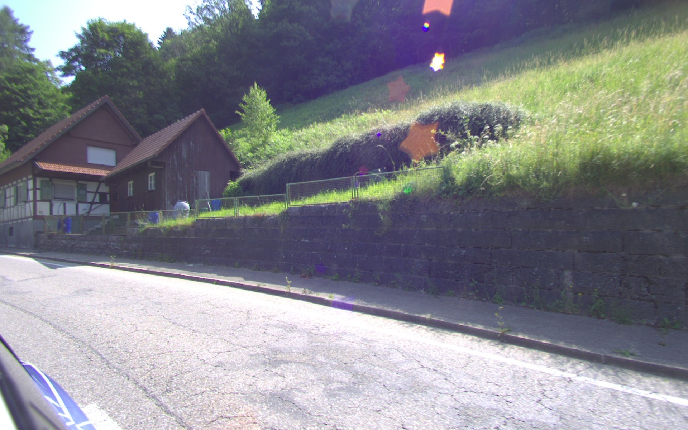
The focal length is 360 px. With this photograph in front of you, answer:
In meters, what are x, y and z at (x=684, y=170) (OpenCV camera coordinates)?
(4.49, -0.54, 4.64)

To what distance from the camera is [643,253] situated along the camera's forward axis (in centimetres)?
474

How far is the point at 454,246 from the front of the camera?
21.3ft

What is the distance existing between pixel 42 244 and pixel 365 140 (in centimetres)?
1725

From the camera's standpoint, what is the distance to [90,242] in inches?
609

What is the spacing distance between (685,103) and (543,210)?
2849 mm

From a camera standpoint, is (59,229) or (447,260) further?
(59,229)

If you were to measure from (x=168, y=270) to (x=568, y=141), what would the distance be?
10.2 metres

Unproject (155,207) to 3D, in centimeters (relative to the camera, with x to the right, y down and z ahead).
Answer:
(-828, -27, 1612)

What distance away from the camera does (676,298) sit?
4417mm

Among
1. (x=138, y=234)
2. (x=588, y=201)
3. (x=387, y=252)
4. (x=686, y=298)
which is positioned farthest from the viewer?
(x=138, y=234)

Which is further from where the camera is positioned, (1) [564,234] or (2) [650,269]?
(1) [564,234]

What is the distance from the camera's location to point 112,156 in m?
22.4

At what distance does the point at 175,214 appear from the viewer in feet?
46.3

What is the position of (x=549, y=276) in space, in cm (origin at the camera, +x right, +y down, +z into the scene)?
(319, 92, 540)

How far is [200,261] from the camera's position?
11.3m

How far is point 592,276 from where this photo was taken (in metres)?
5.09

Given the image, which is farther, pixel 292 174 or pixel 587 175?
pixel 292 174

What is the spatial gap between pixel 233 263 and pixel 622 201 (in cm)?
897

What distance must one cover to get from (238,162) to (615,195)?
1590cm

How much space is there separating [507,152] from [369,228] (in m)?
3.12

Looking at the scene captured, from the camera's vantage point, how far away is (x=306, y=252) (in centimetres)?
891

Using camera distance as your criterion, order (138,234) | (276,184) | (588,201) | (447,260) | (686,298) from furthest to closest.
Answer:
(276,184), (138,234), (447,260), (588,201), (686,298)
